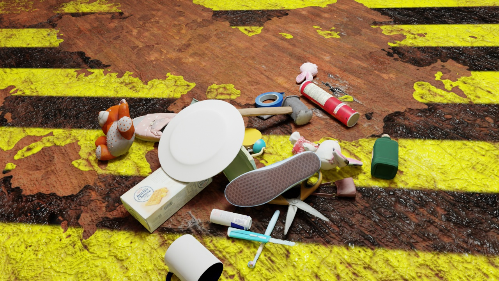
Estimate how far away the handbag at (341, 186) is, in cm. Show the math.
Opposite edges: (311, 193), (356, 193)
True span ~ 11.1 cm
Span in the image = 356 - 311 = 45 px
Focal length ~ 360 px
Distance from the camera = focal length * true span / span in the image = 360 * 11.1 / 45 = 88.8 cm
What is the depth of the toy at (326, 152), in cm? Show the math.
Opposite edges: (293, 146), (362, 163)
True span ~ 18.6 cm
Span in the image = sqrt((362 - 293)**2 + (163 - 146)**2) = 71 px
Distance from the camera = focal length * true span / span in the image = 360 * 18.6 / 71 = 94.3 cm
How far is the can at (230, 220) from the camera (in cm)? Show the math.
Opposite edges: (210, 215), (251, 224)
True span ~ 9.9 cm
Span in the image = sqrt((251 - 210)**2 + (224 - 215)**2) = 42 px
Distance from the camera = focal length * true span / span in the image = 360 * 9.9 / 42 = 84.9 cm
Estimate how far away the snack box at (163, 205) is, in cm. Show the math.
Opposite edges: (148, 231), (211, 177)
True span ~ 20.8 cm
Span in the image = sqrt((211 - 148)**2 + (231 - 177)**2) = 83 px
Distance from the camera = focal length * true span / span in the image = 360 * 20.8 / 83 = 90.2 cm
